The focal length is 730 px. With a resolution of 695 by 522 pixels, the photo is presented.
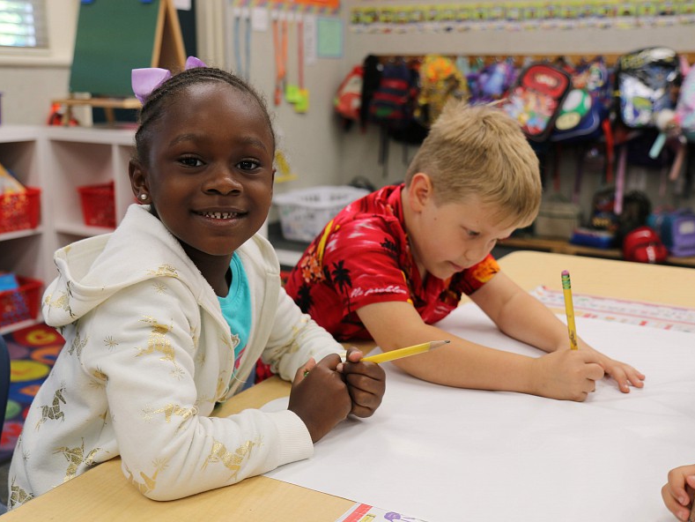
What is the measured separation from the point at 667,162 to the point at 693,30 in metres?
0.67

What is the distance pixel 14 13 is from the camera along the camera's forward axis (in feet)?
9.83

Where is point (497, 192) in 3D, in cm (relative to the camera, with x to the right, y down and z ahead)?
(23, -10, 110)

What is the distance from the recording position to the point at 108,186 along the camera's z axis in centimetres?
293

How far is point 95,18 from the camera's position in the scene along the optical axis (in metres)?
2.87

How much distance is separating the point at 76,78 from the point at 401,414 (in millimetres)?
2415

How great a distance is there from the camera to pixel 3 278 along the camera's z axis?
279cm

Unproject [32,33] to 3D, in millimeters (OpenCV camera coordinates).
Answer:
(-1319, -949, 3082)

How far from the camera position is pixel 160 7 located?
8.77ft

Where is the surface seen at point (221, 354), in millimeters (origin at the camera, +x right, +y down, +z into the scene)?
(-151, 111, 880)

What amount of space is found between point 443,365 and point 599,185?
3.25m

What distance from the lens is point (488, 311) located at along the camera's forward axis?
4.31 ft

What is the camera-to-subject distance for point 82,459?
0.81 meters

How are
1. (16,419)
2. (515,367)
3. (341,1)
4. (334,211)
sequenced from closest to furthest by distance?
1. (515,367)
2. (16,419)
3. (334,211)
4. (341,1)

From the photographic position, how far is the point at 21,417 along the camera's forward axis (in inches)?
84.3

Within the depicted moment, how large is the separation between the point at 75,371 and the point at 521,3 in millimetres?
3725

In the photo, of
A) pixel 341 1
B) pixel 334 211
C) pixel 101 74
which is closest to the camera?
pixel 101 74

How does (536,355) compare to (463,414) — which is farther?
(536,355)

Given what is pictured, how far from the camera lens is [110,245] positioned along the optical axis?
814mm

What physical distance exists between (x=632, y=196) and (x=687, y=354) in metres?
2.87

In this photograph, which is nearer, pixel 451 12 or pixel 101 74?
pixel 101 74

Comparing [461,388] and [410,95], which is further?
[410,95]

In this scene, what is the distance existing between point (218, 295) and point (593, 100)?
10.3ft
